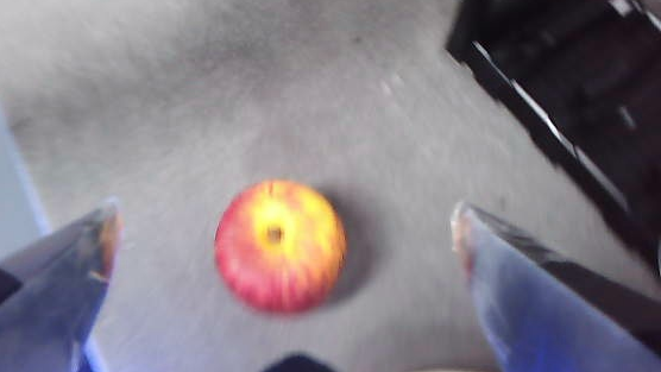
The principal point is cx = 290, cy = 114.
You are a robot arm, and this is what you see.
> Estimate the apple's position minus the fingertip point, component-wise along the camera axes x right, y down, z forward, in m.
[-0.004, 0.040, 0.137]
